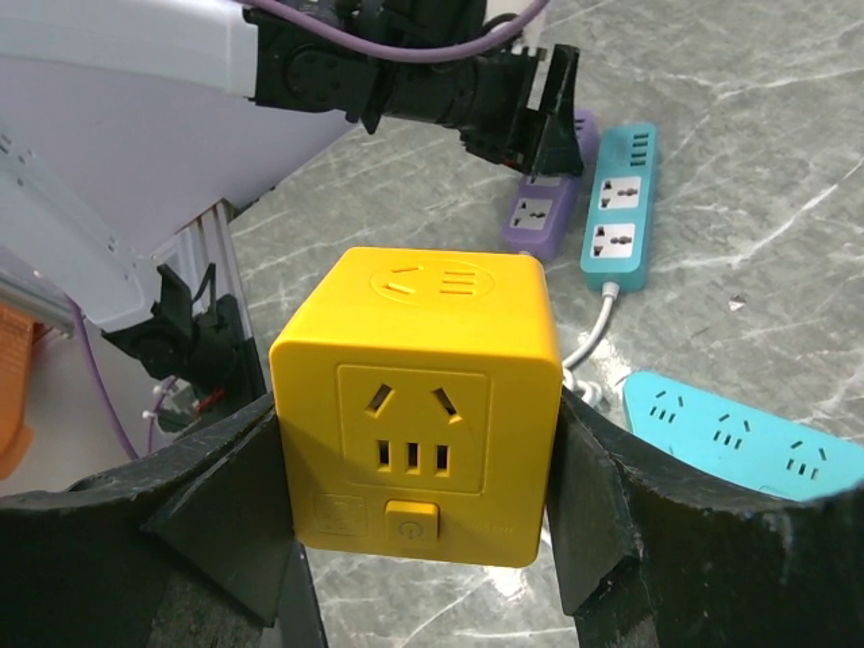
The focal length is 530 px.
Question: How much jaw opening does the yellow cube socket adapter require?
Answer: 0.057 meters

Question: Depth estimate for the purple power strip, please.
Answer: 0.488 meters

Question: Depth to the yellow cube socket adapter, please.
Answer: 0.103 meters

